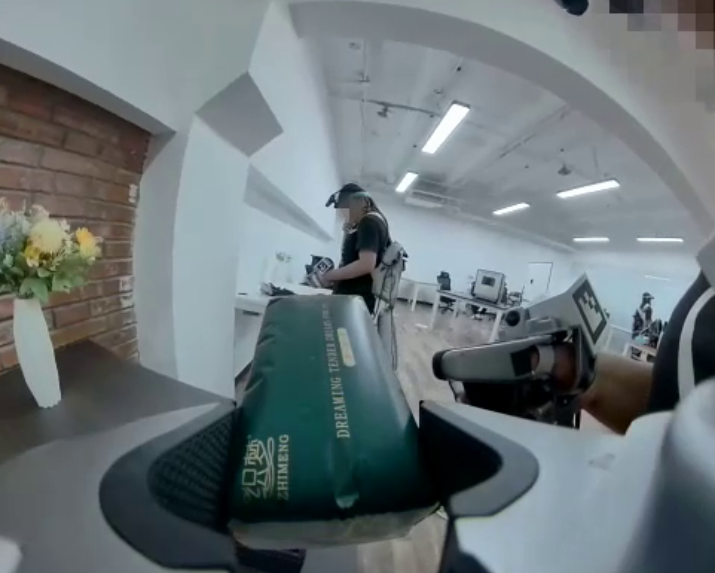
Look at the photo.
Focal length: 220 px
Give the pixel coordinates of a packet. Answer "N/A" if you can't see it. (323, 413)
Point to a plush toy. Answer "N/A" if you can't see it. N/A
